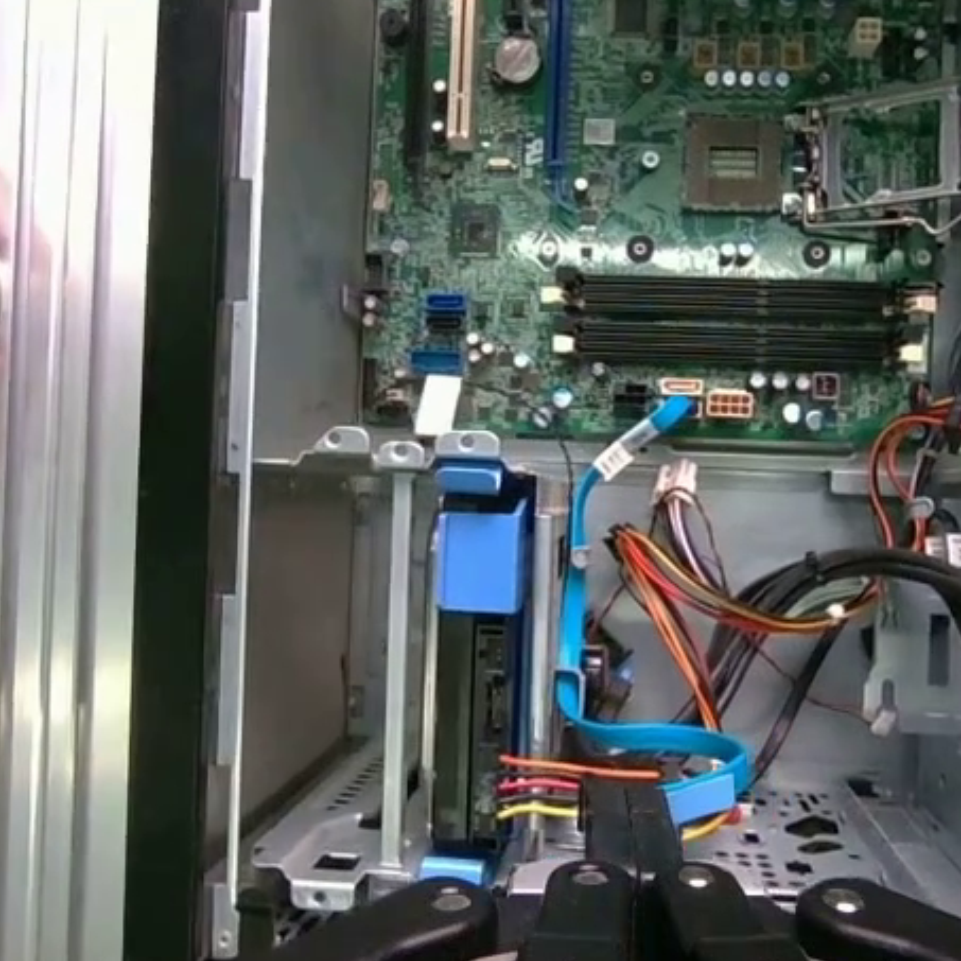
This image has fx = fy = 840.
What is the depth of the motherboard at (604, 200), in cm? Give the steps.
Physical span ≈ 23.6 cm
Edges: (373, 195), (926, 209)
Apparent span = √((926 − 373)² + (209 − 195)²) = 553 px
Distance = focal length × physical span ÷ apparent span = 840 × 23.6 ÷ 553 = 35.8 cm
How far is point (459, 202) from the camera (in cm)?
36.8
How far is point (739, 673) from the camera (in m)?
0.32
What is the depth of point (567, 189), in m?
0.36
